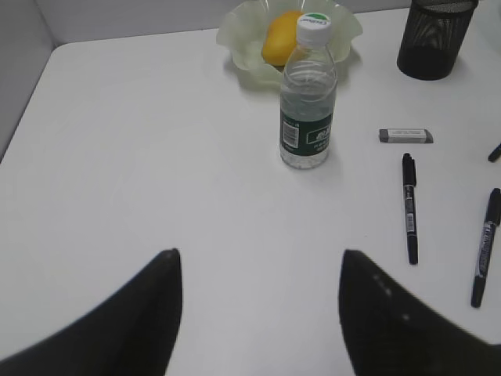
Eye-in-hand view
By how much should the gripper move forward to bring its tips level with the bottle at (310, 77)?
0.276 meters.
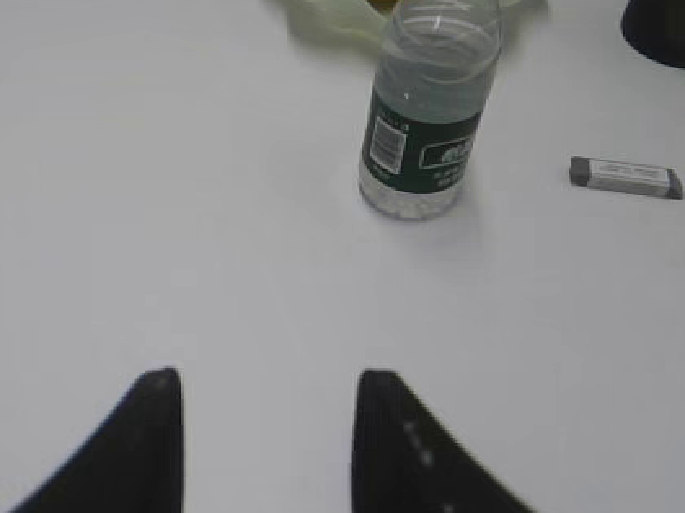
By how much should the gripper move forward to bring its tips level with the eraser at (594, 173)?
0.347 meters.
